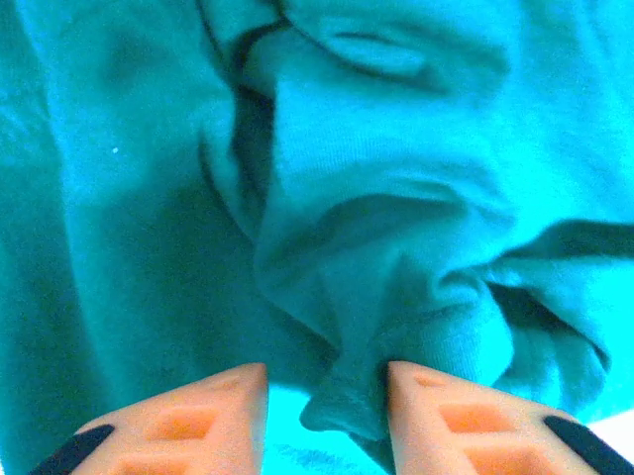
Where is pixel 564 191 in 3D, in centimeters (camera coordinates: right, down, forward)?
(6.3, -1.2, 9.8)

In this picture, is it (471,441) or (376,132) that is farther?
(376,132)

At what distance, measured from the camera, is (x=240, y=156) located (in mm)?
100

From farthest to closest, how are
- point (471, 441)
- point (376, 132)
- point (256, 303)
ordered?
1. point (256, 303)
2. point (376, 132)
3. point (471, 441)

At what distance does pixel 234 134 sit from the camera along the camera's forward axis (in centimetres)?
9.8

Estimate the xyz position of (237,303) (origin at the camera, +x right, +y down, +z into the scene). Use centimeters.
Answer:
(-2.3, 1.8, 10.7)

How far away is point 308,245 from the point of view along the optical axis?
0.305 feet

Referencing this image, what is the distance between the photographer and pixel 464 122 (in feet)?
0.287

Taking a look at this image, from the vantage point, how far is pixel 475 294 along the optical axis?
3.45 inches

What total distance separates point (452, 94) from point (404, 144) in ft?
0.054

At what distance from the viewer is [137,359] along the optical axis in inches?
4.27

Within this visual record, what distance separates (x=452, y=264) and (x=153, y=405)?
0.221 feet

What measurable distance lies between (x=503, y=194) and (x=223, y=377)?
3.04 inches

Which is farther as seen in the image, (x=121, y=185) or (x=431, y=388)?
(x=121, y=185)

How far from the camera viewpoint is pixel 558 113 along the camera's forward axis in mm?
92

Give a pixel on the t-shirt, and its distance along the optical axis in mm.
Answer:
(396, 198), 90 mm

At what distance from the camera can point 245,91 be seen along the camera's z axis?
96 millimetres
